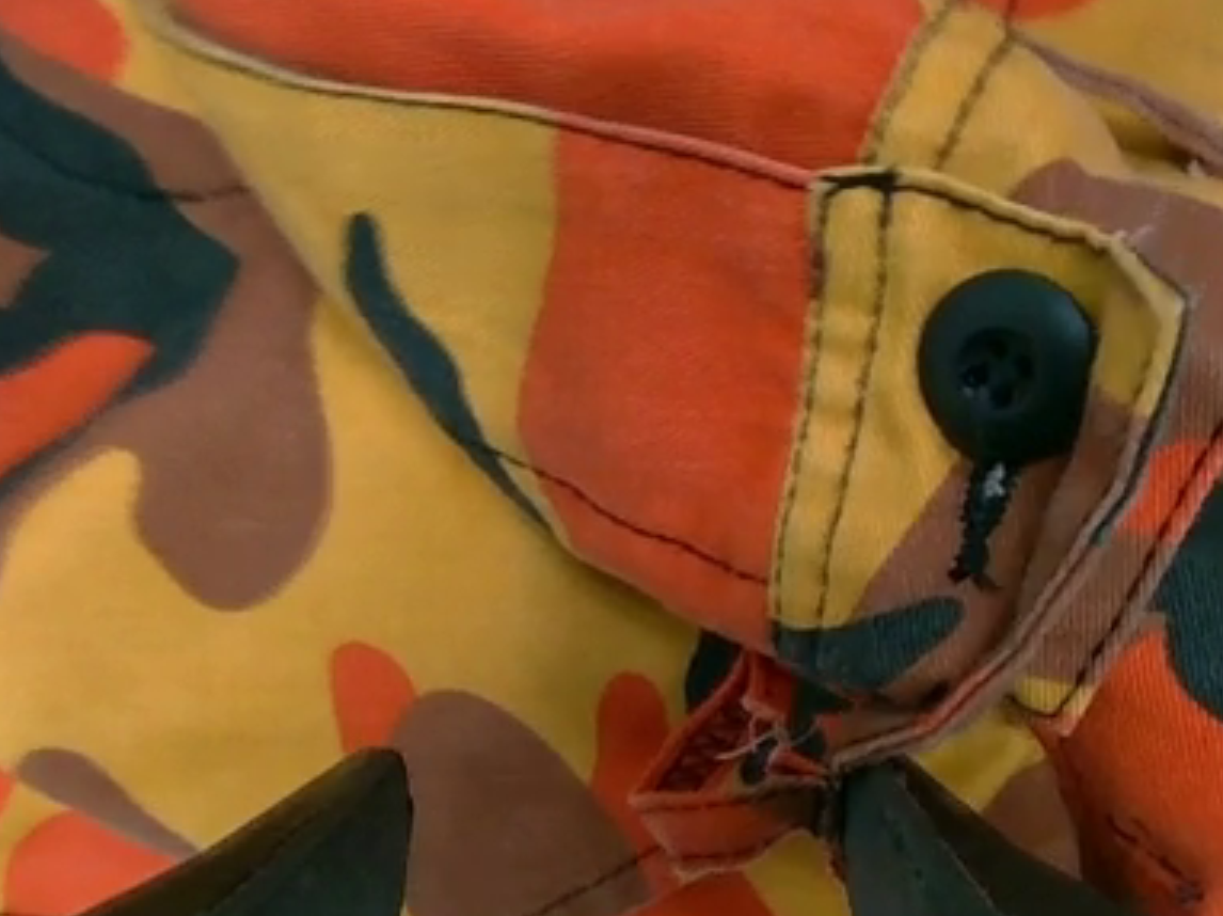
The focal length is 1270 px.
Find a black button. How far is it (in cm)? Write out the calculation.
Location: (1006, 360)
Opposite edges: (1006, 270), (1006, 466)
Apparent size = 466 - 270 = 196 px
Physical size: about 1.9 cm
Distance from the camera = focal length * physical size / apparent size = 1270 * 1.9 / 196 = 12.3 cm
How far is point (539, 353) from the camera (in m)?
0.15
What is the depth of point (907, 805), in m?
0.12
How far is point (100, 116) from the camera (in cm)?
19.7
